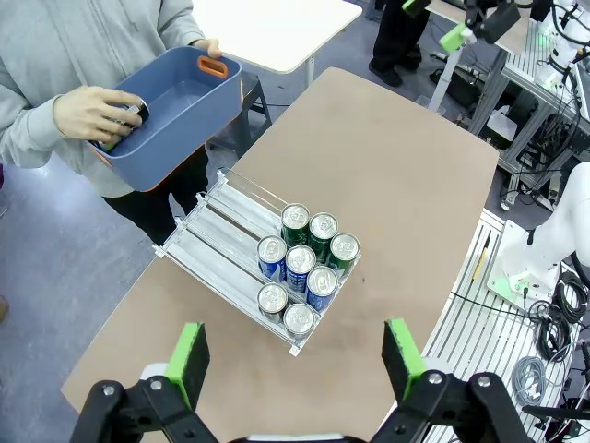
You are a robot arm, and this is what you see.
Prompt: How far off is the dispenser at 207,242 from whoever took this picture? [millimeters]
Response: 714

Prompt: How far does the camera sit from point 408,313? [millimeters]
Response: 658

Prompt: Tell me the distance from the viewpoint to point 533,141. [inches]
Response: 68.1

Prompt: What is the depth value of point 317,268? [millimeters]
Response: 549

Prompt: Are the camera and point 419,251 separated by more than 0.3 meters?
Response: yes

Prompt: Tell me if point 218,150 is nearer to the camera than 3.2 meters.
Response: yes

